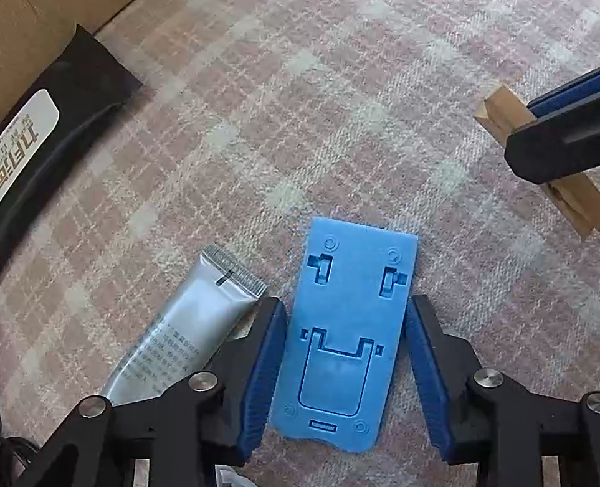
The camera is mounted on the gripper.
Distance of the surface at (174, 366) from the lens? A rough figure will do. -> About 5 inches
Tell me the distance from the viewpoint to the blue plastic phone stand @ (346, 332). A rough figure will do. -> About 4 inches
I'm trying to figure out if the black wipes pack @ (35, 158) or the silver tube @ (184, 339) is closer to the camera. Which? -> The silver tube
